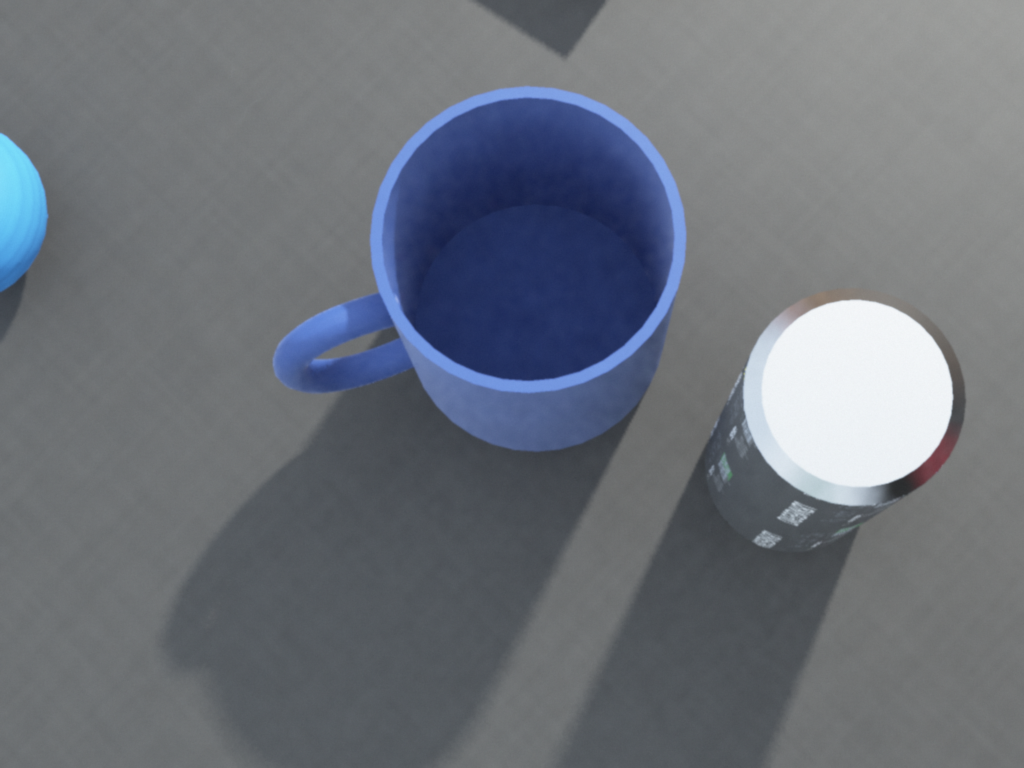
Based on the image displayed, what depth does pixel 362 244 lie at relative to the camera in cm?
57.1

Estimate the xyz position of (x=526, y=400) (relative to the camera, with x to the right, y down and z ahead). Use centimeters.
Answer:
(0.4, 0.4, 46.5)

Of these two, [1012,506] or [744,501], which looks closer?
[744,501]

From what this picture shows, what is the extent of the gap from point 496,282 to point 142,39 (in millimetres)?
144

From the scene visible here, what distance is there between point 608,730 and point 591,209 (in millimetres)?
161

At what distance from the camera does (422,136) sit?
0.467 metres

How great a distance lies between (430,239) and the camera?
1.782ft

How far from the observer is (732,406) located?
0.456 metres

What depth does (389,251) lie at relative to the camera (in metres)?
0.481

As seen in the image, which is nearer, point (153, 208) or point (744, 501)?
point (744, 501)

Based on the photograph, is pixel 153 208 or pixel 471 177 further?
pixel 153 208

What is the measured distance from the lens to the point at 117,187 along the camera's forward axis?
1.894ft

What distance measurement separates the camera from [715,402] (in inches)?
21.96

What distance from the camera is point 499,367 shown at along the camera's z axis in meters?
0.558

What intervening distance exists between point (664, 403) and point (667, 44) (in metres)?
0.119

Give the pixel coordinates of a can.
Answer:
(834, 419)

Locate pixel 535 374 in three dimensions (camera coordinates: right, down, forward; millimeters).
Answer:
(7, -3, 557)

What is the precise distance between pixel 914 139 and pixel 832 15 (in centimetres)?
4.9
